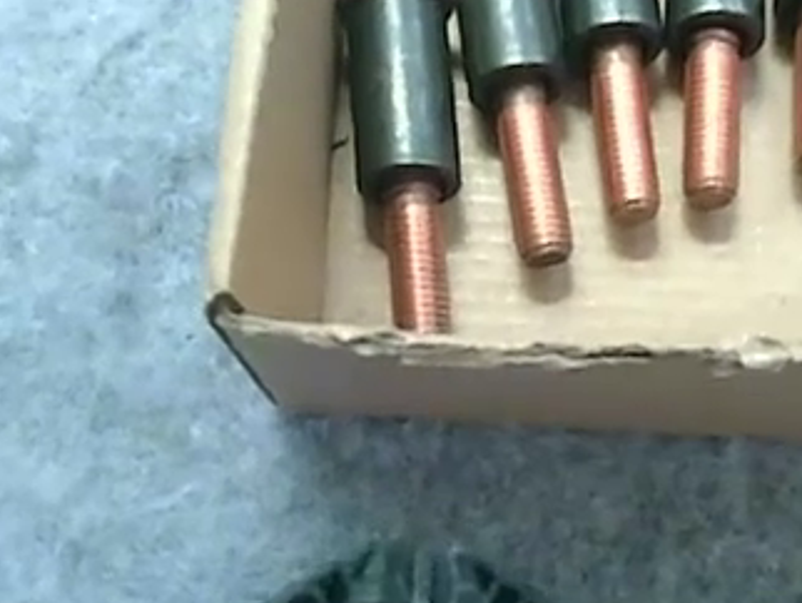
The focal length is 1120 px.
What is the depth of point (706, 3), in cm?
19.4
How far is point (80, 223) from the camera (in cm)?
19.9
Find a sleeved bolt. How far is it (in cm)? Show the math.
Location: (394, 6)
Edges: (353, 141), (455, 136)
Size in pixels = √((455 - 353)² + (141 - 136)²) = 102 px
True size ≈ 1.7 cm
Depth = focal length × true size / size in pixels = 1120 × 1.7 / 102 = 18.7 cm
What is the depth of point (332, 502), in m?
0.184
